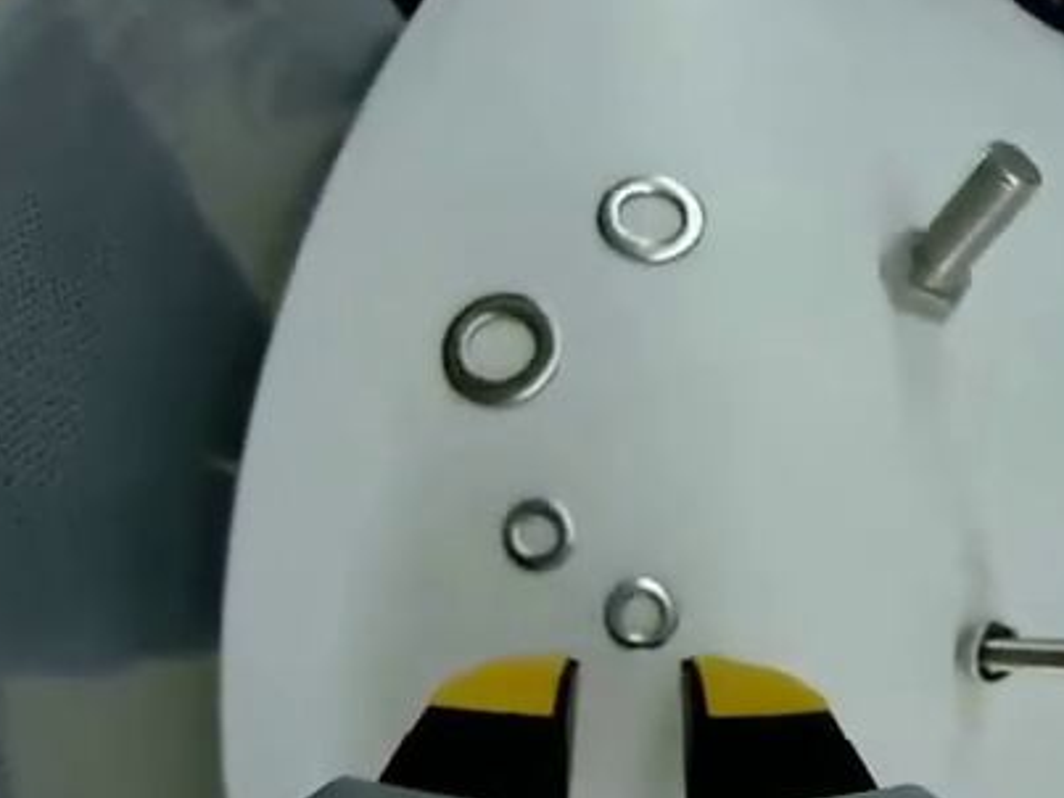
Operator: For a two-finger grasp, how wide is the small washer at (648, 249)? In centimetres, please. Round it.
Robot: 3 cm wide.
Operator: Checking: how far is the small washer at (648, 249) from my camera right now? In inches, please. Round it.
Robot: 7 in.
